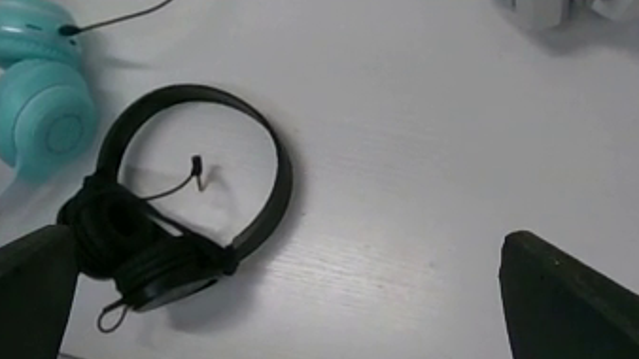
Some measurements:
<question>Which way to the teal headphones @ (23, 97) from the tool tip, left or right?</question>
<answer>left</answer>
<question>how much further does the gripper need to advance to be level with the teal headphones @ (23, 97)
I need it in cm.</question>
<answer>29.2</answer>
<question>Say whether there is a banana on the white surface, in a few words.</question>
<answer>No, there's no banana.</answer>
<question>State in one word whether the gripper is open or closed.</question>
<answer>Open</answer>
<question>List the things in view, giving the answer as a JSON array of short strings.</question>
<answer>["black headphones", "teal headphones", "white object at the top right edge", "white surface", "gripper fingers"]</answer>
